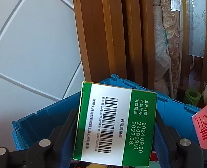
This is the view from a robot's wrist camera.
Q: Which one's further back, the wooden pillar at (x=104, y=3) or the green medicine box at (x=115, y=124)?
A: The wooden pillar is further.
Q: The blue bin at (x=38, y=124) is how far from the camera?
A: 17.6 in or so.
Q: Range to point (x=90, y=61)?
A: 27.2 in, roughly.
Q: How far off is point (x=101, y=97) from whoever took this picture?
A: Its depth is about 4.2 in.
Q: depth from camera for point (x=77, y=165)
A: Maybe 17.9 in.
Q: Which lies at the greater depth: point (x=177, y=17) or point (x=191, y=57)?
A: Point (x=191, y=57) is farther.
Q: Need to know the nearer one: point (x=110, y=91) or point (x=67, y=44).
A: Point (x=110, y=91) is nearer.
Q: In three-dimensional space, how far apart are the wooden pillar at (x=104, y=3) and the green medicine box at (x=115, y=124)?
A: They're about 25.7 in apart.
